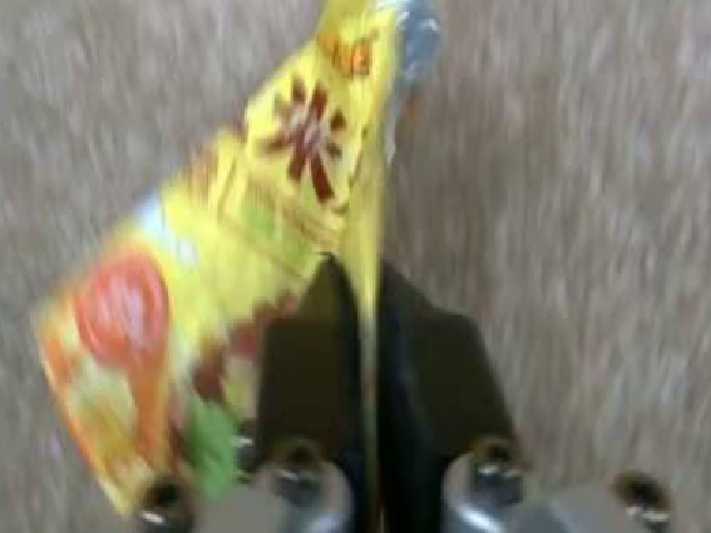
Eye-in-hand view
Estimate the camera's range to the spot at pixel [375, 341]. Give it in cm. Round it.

The camera is 12 cm from the spot at pixel [375, 341].

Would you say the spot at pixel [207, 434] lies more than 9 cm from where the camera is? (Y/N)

Y

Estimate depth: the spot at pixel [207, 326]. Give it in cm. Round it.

13 cm.

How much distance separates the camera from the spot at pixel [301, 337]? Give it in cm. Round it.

Maybe 11 cm.

